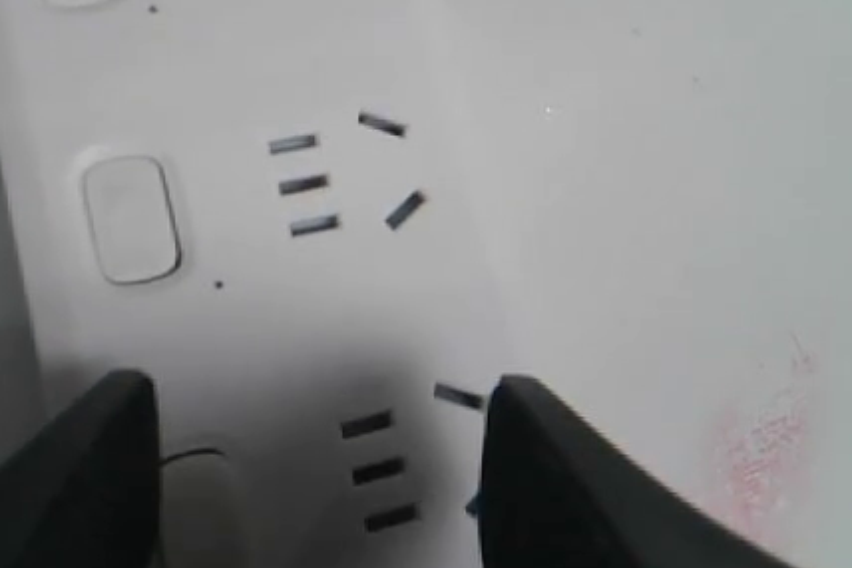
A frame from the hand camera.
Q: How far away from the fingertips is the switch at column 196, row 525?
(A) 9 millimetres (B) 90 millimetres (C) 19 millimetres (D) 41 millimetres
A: C
